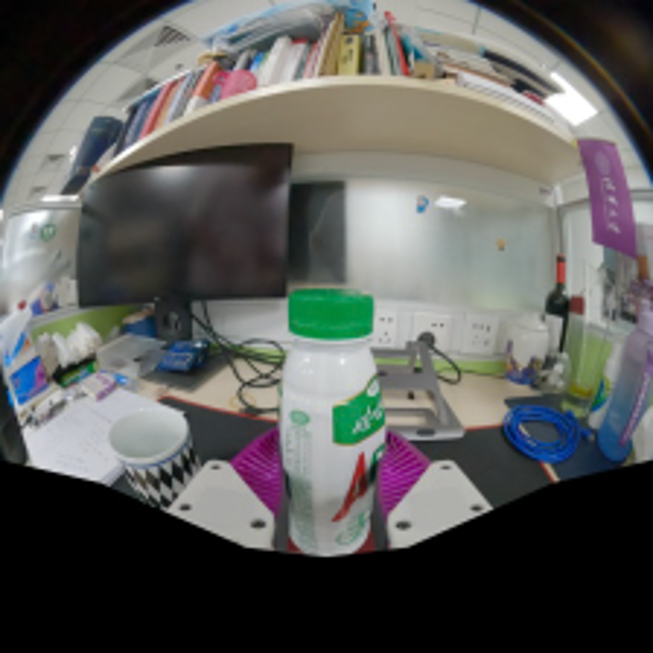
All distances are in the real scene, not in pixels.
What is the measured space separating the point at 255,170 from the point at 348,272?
0.958ft

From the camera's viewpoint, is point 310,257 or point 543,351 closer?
point 543,351

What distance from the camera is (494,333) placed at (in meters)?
0.476

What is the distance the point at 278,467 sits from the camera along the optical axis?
0.097 meters

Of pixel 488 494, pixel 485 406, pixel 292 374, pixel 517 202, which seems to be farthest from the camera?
pixel 517 202

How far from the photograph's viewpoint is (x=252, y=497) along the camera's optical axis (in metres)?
0.072

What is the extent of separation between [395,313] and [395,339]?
5.5cm

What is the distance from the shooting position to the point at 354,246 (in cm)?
51.7

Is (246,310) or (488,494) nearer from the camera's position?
(488,494)

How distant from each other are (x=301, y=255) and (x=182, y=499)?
0.524 meters

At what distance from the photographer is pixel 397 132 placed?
0.374 m

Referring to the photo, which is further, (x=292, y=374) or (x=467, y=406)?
(x=467, y=406)

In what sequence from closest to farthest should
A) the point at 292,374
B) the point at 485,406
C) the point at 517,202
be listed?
the point at 292,374, the point at 485,406, the point at 517,202

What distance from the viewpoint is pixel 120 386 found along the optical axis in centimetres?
35.7

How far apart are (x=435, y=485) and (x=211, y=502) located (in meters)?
0.082

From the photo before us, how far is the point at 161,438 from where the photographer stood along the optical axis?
18.4 cm

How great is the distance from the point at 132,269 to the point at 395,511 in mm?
637

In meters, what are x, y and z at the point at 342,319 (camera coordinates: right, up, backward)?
(0.005, 0.002, -0.091)

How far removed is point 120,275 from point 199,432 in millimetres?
443

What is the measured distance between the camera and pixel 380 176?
47.5 cm

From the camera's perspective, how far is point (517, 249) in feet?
1.489

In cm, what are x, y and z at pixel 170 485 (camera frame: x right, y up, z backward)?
(-11.8, -12.1, -13.3)

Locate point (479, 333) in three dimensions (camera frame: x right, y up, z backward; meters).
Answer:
(0.328, -0.019, -0.482)
